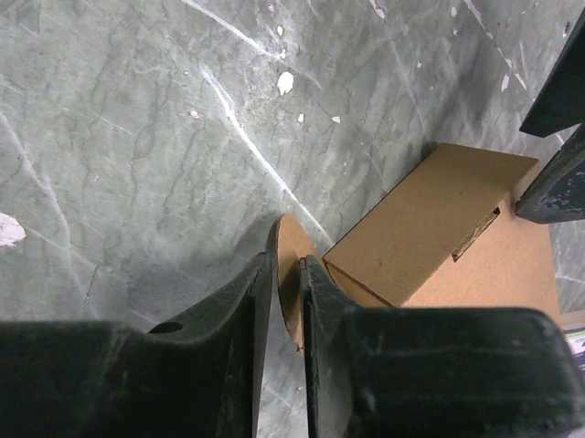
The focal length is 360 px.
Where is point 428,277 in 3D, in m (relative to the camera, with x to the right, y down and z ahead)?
(0.049, 0.023, 0.136)

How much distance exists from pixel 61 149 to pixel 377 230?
128mm

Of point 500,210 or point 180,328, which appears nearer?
point 180,328

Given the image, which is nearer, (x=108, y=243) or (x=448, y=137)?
(x=108, y=243)

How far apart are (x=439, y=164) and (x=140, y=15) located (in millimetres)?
143

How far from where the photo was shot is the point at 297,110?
0.146 m

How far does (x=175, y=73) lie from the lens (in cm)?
12.0

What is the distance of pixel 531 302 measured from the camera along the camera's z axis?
0.628ft

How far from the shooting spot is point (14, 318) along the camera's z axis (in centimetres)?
11.8

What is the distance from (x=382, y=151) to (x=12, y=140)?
5.64 inches

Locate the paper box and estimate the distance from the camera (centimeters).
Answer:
[430, 229], 15.3 centimeters

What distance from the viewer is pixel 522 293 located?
0.599ft

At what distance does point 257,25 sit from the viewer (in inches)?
5.03

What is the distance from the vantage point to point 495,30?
0.188 metres

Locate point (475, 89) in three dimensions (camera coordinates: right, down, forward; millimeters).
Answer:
(96, -69, 194)

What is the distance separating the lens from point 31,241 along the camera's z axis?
11.4 cm

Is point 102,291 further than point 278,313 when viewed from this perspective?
No
